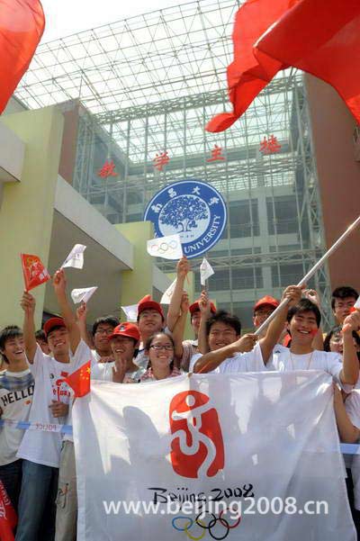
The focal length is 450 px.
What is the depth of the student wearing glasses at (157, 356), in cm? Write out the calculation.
Edges: (160, 332), (160, 380)
Actual span ~ 24.0 cm
Span in the image = 380 - 332 = 48 px
Depth = focal length * actual span / span in the image = 450 * 24.0 / 48 = 225.0 cm
